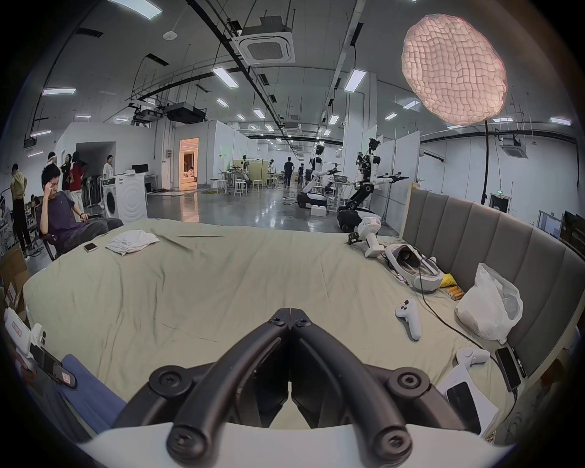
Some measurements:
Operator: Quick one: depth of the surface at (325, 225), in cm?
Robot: 285.8 cm
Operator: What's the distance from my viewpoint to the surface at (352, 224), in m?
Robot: 2.471 m
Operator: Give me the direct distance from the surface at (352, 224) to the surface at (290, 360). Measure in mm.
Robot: 2555 mm
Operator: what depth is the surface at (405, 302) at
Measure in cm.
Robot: 39.7 cm
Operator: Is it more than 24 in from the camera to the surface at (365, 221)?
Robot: Yes
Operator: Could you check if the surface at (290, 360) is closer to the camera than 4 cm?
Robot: No
